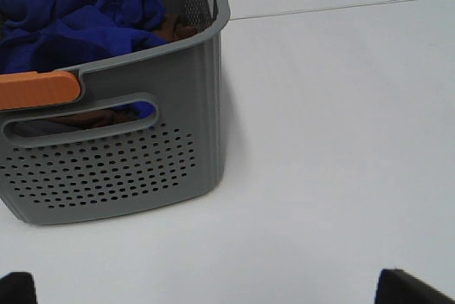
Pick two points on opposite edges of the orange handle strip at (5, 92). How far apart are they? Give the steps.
True span ~ 2.5 cm
Endpoints: (4, 74), (6, 109)
Apparent span = sqrt((6 - 4)**2 + (109 - 74)**2) = 35 px
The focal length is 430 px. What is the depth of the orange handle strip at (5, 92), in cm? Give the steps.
Depth = focal length * true span / apparent span = 430 * 2.5 / 35 = 30.7 cm
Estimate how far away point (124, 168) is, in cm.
39.3
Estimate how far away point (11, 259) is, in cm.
43.0
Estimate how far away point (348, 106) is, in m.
0.539
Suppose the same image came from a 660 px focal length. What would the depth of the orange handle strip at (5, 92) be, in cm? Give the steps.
Depth = focal length * true span / apparent span = 660 * 2.5 / 35 = 47.1 cm
